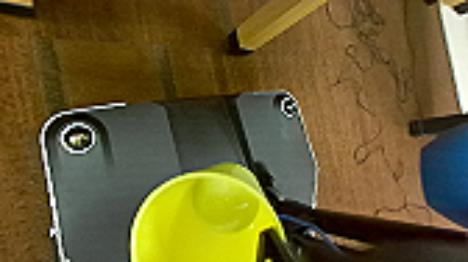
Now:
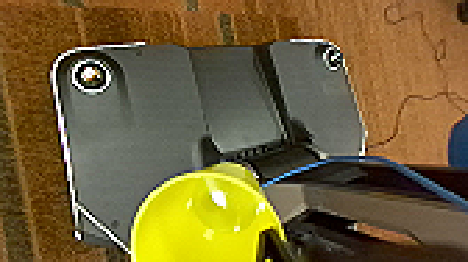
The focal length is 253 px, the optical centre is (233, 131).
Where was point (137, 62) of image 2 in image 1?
[120, 121]
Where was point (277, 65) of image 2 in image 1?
[243, 117]
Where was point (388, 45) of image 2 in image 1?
[336, 83]
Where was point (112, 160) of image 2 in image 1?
[97, 213]
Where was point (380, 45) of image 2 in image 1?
[329, 83]
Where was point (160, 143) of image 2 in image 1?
[141, 194]
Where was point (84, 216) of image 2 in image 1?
out of view
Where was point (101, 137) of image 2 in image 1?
[87, 194]
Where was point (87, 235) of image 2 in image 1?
out of view
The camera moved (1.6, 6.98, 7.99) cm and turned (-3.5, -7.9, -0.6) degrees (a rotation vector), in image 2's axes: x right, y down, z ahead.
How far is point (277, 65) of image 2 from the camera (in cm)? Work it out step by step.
Match in image 1: (243, 117)
Lens distortion: small
With the camera's turn undone = (243, 117) rotated by (3.5, 7.9, 0.6) degrees = (279, 101)
Parallax in y = 101 - 65 = 36 px
Pixels from centre = 101 - 131 = -30 px
Depth = (focal length * move down - pixels from centre * move ahead) / parallax = (253 * 6.98 - (-30) * 7.99) / 36 = (1765.94 - (-239.7)) / 36 = 2005.64 / 36 = 55.7 cm
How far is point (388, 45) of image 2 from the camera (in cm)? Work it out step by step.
Match in image 1: (336, 83)
Lens distortion: small
With the camera's turn undone = (336, 83) rotated by (3.5, 7.9, 0.6) degrees = (382, 64)
Parallax in y = 64 - 45 = 19 px
Pixels from centre = 64 - 131 = -67 px
Depth = (focal length * move down - pixels from centre * move ahead) / parallax = (253 * 6.98 - (-67) * 7.99) / 19 = (1765.94 - (-535.33)) / 19 = 2301.27 / 19 = 121.1 cm
